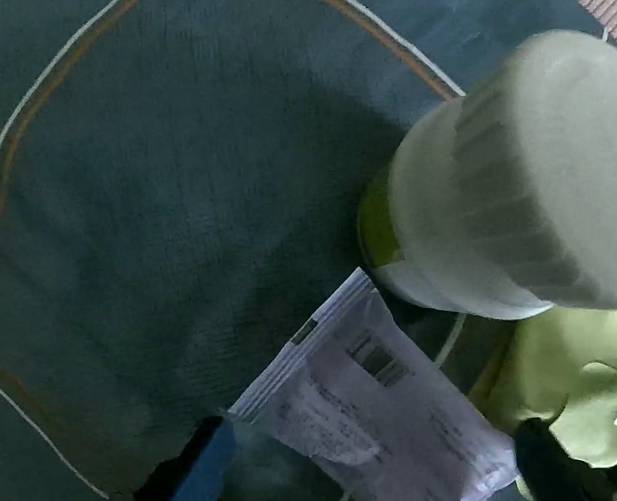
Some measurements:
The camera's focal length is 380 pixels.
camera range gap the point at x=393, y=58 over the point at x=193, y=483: 5.6 cm.
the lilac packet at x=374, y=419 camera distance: 11.1 cm.
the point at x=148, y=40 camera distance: 12.8 cm.
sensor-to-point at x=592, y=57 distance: 4.4 cm.
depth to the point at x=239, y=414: 11.8 cm.
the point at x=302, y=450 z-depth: 11.5 cm.
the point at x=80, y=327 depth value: 11.9 cm.
